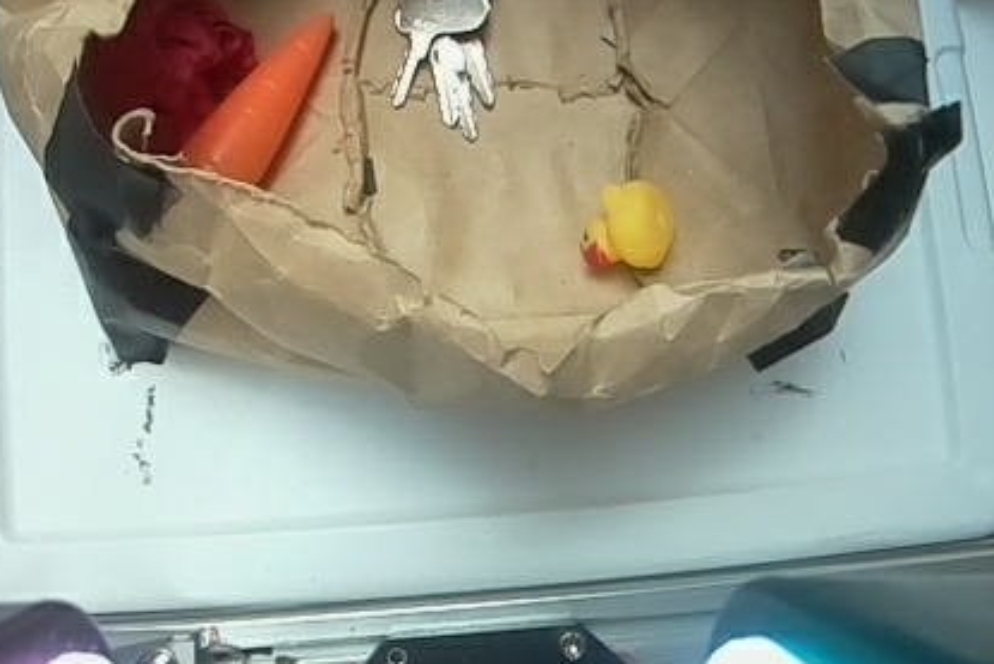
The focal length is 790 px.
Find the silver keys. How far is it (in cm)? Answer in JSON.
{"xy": [446, 25], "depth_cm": 30.3}
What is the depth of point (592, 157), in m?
0.305
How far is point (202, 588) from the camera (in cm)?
29.2
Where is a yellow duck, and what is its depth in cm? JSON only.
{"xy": [628, 226], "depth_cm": 28.0}
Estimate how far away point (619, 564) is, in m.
0.288
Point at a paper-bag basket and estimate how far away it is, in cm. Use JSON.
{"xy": [451, 324], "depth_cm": 18.0}
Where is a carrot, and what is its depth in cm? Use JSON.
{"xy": [264, 104], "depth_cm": 28.7}
